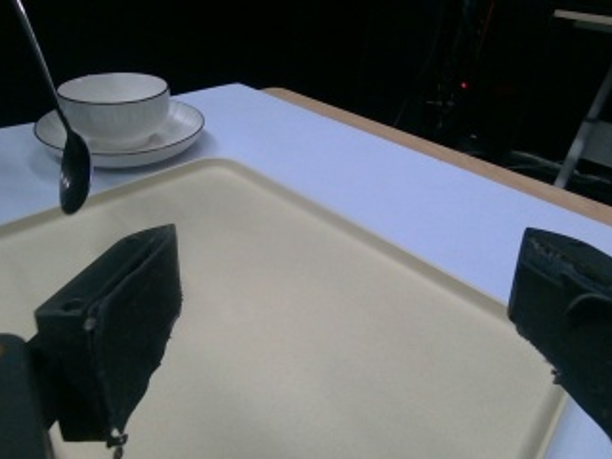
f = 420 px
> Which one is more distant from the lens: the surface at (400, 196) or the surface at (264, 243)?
the surface at (400, 196)
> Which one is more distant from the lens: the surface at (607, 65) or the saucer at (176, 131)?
the surface at (607, 65)
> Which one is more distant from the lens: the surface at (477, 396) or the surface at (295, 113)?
the surface at (295, 113)
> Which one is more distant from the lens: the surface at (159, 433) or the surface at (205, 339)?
the surface at (205, 339)
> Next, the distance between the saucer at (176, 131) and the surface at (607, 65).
162.9 centimetres
